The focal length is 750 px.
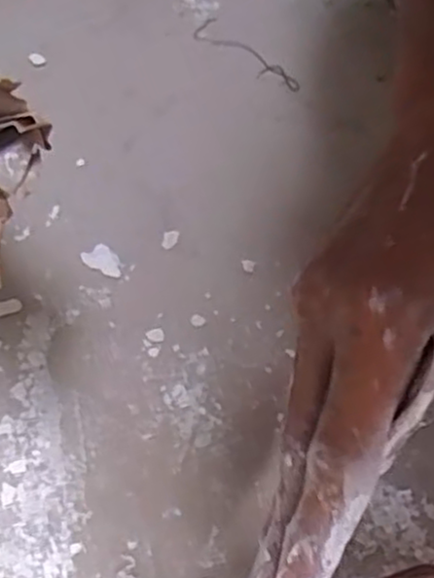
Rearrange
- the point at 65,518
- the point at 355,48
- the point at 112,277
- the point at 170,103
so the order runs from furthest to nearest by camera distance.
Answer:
the point at 355,48
the point at 170,103
the point at 112,277
the point at 65,518

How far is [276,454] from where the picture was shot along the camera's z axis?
42.8 cm

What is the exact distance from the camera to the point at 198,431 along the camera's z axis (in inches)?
16.76

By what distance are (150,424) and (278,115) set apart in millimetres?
250

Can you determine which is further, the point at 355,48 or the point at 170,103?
the point at 355,48

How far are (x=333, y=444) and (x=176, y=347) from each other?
0.235 meters

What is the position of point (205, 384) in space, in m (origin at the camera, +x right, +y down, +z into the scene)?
(-0.008, 0.056, 0.440)

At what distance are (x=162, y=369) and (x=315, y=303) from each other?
213mm

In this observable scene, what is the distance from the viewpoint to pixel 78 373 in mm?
430

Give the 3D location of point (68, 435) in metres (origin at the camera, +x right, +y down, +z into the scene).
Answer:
(-0.083, 0.082, 0.411)

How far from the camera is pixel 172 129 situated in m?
0.526

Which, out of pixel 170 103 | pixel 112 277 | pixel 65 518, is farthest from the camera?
pixel 170 103

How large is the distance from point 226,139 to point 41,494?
0.897 ft

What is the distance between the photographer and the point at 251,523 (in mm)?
406

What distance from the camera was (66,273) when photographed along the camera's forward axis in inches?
18.04

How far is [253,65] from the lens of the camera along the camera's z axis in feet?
1.850

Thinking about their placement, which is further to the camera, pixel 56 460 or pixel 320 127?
pixel 320 127

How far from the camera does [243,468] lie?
1.380ft

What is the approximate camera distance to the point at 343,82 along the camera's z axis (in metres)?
0.572

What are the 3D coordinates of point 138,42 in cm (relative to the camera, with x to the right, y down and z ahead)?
(-5.9, -18.0, 55.6)

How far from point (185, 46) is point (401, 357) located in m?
0.403

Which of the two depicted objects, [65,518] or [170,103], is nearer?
[65,518]

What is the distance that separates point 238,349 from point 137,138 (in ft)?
0.544
